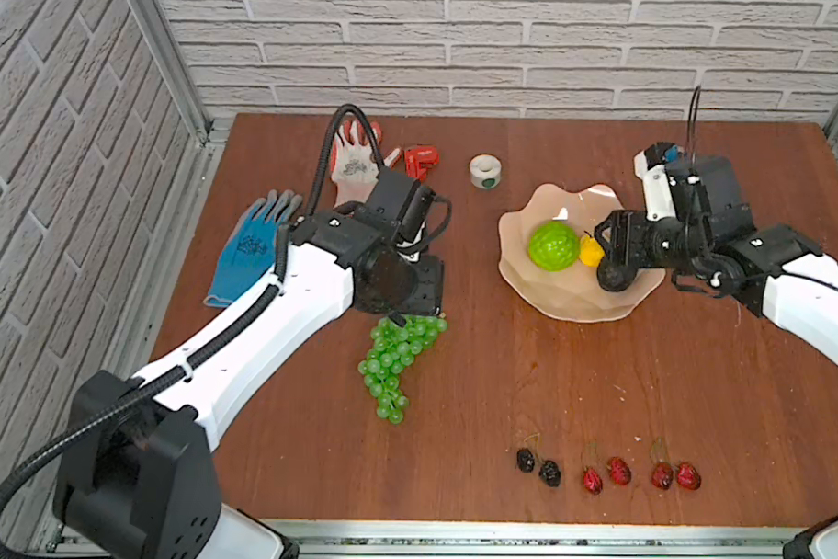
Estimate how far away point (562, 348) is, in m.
0.960
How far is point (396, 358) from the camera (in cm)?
90.6
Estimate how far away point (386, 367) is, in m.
0.895
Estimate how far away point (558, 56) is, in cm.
117.3
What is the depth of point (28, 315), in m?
0.800
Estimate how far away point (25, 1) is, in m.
0.791
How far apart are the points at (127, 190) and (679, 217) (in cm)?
83.1
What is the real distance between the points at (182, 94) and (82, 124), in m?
0.275
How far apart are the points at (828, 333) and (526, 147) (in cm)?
73.4
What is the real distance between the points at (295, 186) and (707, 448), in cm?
75.6
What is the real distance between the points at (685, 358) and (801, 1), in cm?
61.1
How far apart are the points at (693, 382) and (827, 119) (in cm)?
65.0
